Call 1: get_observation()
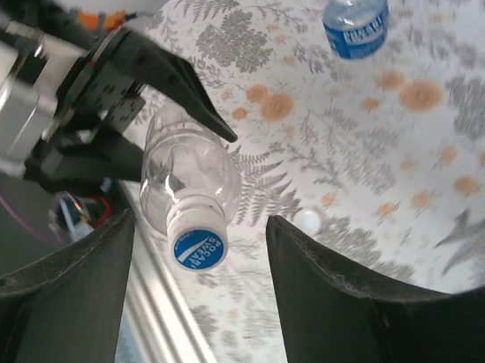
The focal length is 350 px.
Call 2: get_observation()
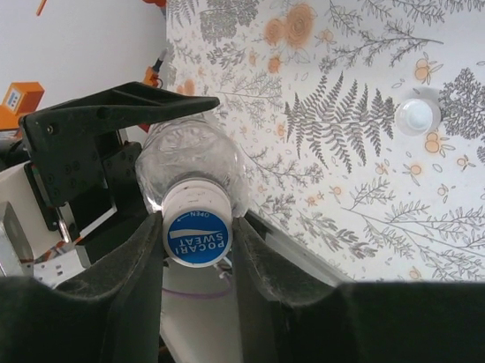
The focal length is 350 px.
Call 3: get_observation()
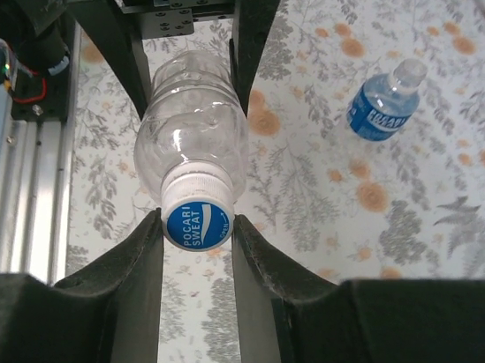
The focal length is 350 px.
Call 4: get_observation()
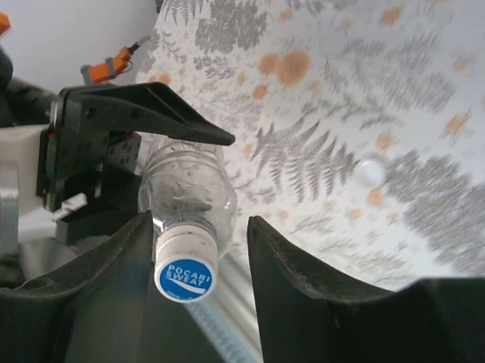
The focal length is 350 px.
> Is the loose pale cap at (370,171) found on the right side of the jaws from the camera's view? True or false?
True.
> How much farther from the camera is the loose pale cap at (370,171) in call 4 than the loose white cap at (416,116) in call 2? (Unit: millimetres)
77 mm.
